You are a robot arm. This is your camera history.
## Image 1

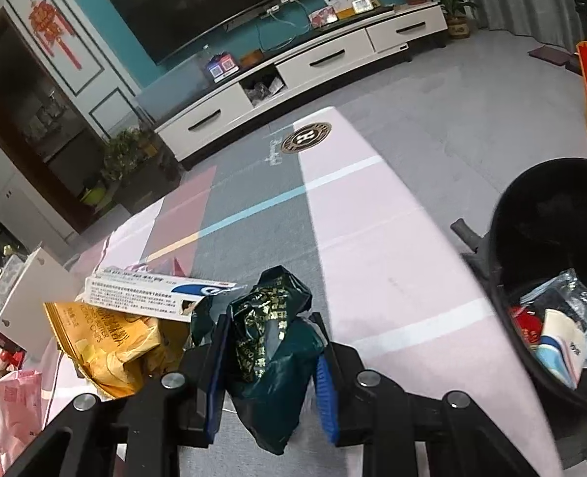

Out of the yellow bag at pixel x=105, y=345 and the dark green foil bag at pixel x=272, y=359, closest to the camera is the dark green foil bag.
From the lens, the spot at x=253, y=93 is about 1696 millimeters away.
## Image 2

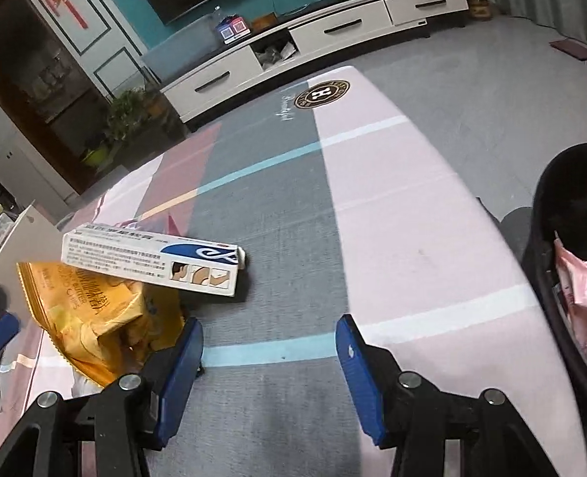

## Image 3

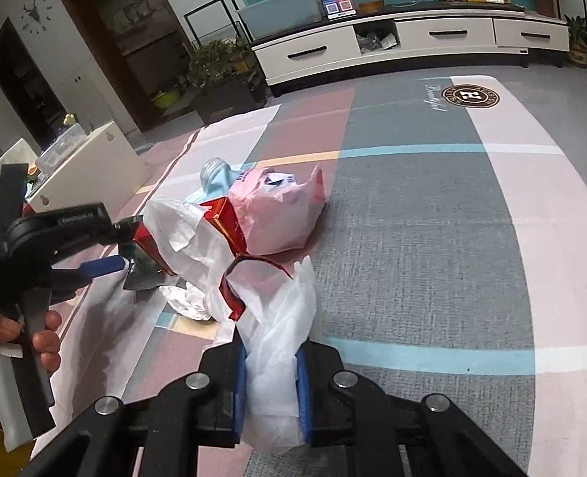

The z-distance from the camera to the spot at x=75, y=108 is 2374 millimeters.
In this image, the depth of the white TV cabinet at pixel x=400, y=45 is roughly 1382 millimeters.
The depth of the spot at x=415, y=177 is 250 millimeters.
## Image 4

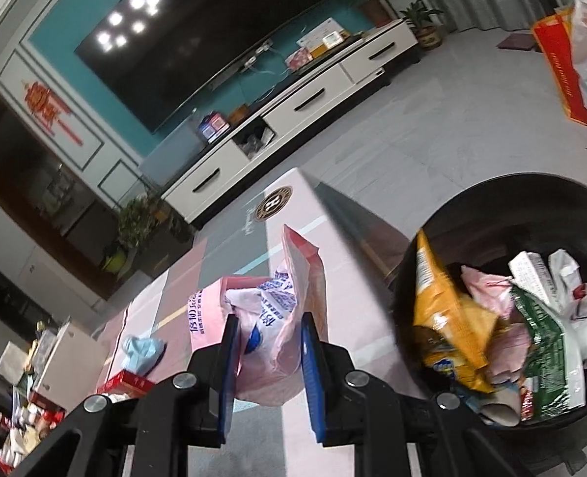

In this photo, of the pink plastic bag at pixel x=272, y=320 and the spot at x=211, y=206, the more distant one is the spot at x=211, y=206.
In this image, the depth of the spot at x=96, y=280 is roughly 2722 millimeters.
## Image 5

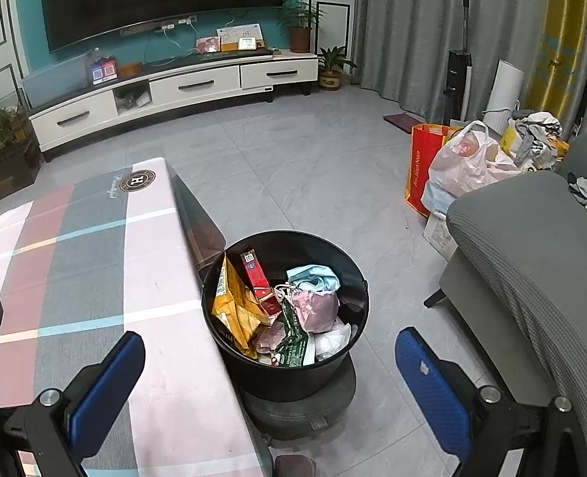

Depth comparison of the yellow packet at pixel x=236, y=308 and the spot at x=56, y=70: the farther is the spot at x=56, y=70.
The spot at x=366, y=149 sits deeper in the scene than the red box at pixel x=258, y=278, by 1152 millimeters.
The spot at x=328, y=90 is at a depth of 2327 millimeters.
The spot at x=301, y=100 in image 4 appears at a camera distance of 1747 millimeters.
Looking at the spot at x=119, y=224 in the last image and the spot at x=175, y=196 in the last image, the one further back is the spot at x=175, y=196 in the last image.
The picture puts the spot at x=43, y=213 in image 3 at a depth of 157 millimeters.
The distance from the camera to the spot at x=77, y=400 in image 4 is 448 millimeters.
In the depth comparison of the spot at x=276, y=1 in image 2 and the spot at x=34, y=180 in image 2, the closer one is the spot at x=276, y=1 in image 2.
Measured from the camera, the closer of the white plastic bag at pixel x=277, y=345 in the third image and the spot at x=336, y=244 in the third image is the white plastic bag at pixel x=277, y=345 in the third image.
